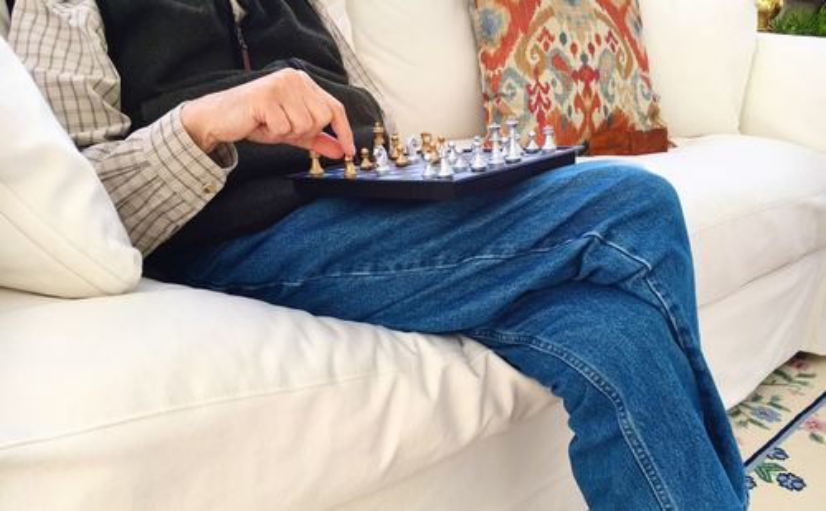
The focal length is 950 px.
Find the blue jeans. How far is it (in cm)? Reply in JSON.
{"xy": [527, 306], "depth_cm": 88.8}
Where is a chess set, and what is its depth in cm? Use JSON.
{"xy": [435, 166], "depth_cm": 90.3}
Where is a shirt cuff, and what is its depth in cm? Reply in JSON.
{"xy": [189, 161], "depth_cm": 90.1}
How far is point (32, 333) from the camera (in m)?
0.750
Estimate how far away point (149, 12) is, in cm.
100.7
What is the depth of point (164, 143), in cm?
89.6
